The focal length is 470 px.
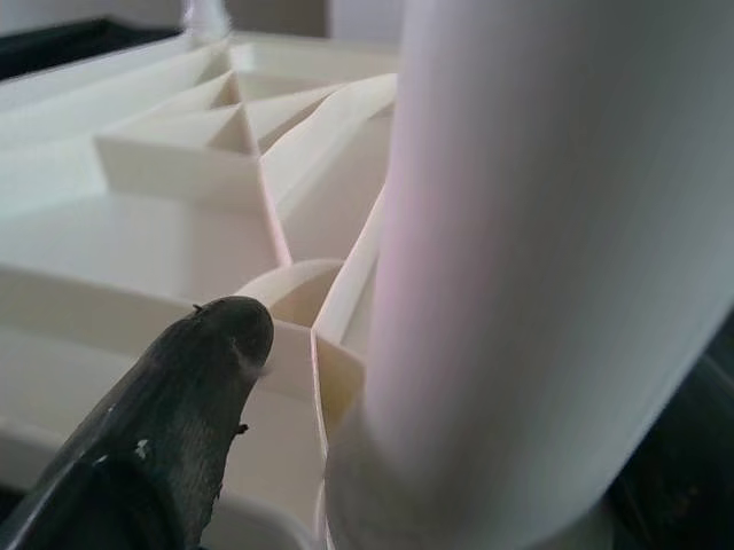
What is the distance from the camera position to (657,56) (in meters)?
0.040

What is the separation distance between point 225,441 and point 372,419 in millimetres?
23

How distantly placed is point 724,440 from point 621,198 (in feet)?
0.113

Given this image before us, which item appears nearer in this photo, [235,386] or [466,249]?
[466,249]

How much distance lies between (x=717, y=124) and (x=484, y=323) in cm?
3.1

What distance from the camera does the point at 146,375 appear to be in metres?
0.064

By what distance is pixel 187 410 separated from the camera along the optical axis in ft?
0.214

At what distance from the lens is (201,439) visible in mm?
66

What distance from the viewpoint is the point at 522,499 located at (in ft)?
0.193

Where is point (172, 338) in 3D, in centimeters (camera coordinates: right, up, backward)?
(-3.0, -1.1, -7.2)

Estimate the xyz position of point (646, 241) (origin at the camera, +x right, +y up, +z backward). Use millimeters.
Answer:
(30, 3, -49)

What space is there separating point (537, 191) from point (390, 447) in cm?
3.9

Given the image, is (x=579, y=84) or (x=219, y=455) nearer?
(x=579, y=84)

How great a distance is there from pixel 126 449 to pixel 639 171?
65 mm

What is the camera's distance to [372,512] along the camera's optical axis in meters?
0.067

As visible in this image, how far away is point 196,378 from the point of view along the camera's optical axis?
69mm

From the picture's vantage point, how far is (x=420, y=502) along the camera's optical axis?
6.1 cm

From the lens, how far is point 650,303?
2.12 inches

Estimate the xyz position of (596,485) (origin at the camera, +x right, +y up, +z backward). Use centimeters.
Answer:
(3.1, -2.9, -6.1)

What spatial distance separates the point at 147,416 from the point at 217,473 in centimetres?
1.6
